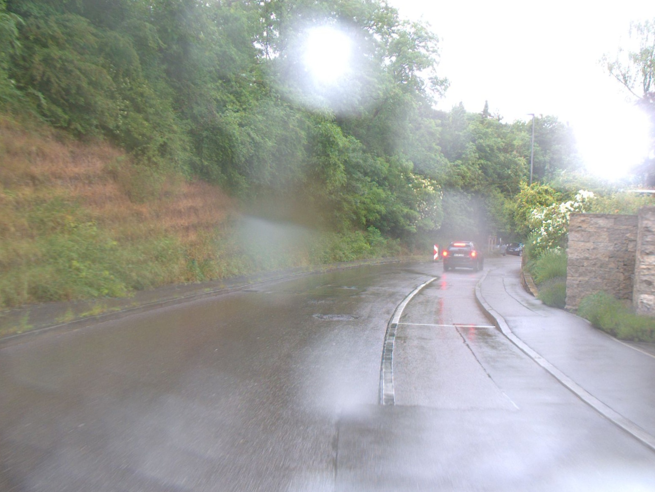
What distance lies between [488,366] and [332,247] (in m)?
29.2

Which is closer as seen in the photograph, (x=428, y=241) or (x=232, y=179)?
(x=232, y=179)

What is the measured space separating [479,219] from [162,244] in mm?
54235

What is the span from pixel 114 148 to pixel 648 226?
15.2 meters

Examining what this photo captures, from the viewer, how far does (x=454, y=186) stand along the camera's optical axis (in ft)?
195

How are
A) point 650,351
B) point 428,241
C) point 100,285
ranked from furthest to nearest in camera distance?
point 428,241
point 100,285
point 650,351

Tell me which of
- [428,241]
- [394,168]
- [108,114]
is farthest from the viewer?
[428,241]

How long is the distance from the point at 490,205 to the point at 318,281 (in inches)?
1489

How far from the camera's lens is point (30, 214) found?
14.5m

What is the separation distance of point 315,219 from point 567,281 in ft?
75.4

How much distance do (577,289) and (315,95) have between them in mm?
24358

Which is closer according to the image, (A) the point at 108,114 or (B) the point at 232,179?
(A) the point at 108,114

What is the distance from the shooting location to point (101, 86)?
1832 cm

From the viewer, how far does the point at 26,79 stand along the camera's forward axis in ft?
55.6

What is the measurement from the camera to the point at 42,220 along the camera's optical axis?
47.8 ft

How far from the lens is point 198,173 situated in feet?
81.5

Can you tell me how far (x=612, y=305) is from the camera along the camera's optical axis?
38.2 feet

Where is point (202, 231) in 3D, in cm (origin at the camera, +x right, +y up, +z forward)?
(-423, 45, 2339)

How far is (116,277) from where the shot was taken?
15.8 metres

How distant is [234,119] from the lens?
81.7 feet

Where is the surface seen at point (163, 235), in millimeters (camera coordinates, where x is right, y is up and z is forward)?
(-4877, 297, 20518)

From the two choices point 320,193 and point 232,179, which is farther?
point 320,193

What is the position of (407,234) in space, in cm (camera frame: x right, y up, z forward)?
(648, 89, 5534)
